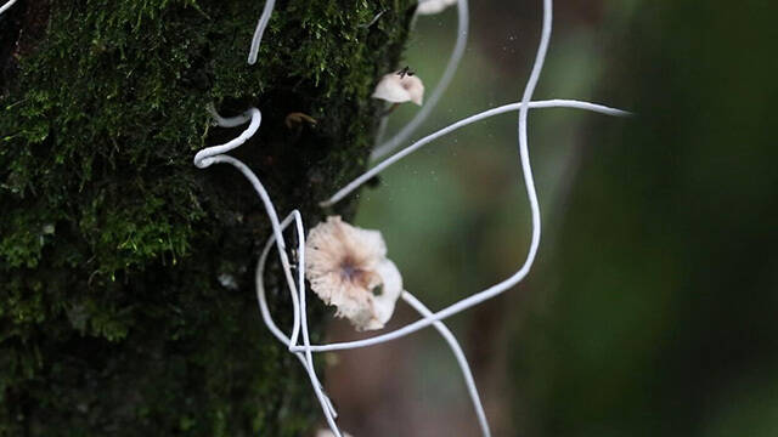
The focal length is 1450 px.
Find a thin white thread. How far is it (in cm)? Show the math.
Pixel: (466, 123)
Endpoints: (322, 203), (624, 111)
Apparent size = √((624 - 322)² + (203 - 111)²) = 316 px
Physical size ≈ 5.6 cm
Distance from the camera = focal length · physical size / apparent size = 1450 · 5.6 / 316 = 25.7 cm
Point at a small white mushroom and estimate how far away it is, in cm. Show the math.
Pixel: (353, 272)
Endpoints: (319, 223), (385, 322)
Apparent size = √((385 - 319)² + (322 - 223)²) = 119 px
Physical size ≈ 2.1 cm
Distance from the camera = focal length · physical size / apparent size = 1450 · 2.1 / 119 = 25.6 cm
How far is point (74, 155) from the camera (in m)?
0.241
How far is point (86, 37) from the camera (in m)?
0.235
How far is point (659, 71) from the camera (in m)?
0.155
